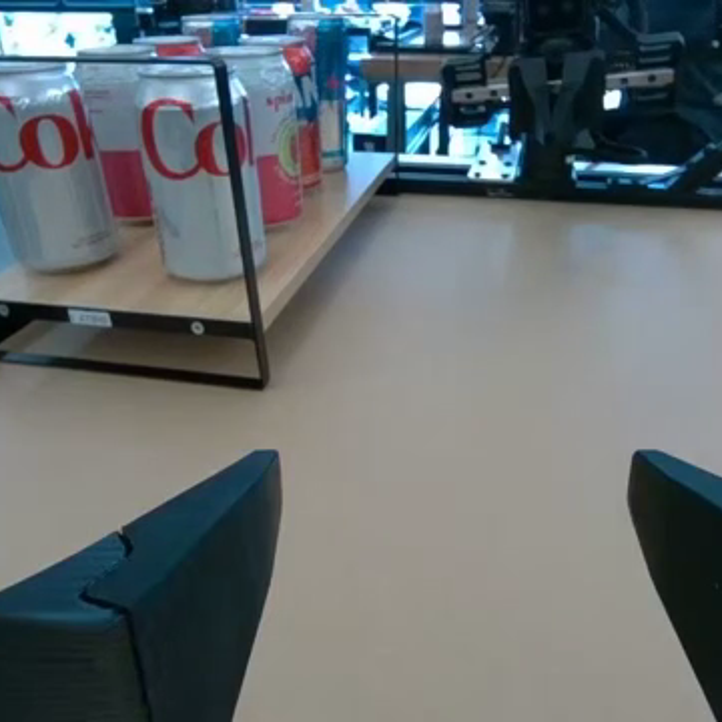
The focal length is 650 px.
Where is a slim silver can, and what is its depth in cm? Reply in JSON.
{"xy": [27, 113], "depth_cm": 36.7}
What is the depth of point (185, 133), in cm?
35.7
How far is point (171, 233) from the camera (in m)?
0.395
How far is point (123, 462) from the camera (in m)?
0.339
